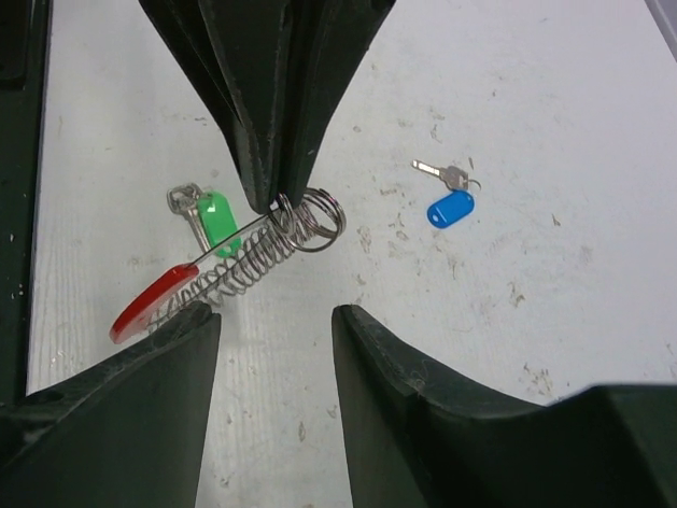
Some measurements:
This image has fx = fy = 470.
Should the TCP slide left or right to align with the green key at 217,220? left
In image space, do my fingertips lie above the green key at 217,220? no
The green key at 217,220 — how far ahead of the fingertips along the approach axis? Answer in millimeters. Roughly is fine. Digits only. 147
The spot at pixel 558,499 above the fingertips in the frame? no
